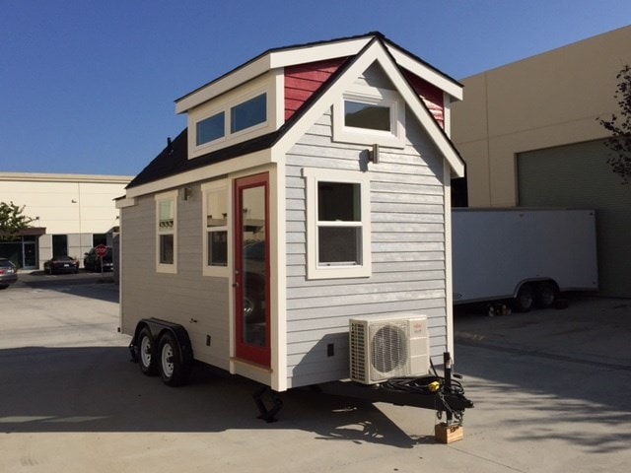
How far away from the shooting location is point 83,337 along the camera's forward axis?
12.7 metres

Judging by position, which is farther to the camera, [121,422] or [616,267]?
[616,267]

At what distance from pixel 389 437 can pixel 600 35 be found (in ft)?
50.5

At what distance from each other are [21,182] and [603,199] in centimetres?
3731

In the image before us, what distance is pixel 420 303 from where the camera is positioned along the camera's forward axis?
6859 mm

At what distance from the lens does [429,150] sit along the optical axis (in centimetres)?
708

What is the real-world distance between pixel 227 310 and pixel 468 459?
3.06m

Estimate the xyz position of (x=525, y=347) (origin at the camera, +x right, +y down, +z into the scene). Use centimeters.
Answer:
(370, 195, 1046)

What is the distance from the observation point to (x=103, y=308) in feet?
60.7

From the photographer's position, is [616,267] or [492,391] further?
[616,267]

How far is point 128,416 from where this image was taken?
262 inches

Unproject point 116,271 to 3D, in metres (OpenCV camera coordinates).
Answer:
(-10.17, 1.79, 30.44)

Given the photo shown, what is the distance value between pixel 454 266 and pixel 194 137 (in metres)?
7.55

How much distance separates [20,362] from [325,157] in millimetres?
6954

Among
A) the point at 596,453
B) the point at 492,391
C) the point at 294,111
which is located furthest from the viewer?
the point at 492,391

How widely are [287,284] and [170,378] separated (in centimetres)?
294

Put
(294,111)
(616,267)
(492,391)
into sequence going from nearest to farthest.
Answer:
(294,111) → (492,391) → (616,267)

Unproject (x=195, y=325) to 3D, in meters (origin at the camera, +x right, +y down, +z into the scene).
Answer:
(-1.53, 1.14, 7.58)

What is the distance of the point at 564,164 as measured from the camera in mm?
18062

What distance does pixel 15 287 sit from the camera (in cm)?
2970

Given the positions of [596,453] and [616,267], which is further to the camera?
[616,267]

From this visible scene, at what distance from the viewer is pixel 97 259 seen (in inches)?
1505

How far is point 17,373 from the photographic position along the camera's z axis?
29.5 ft
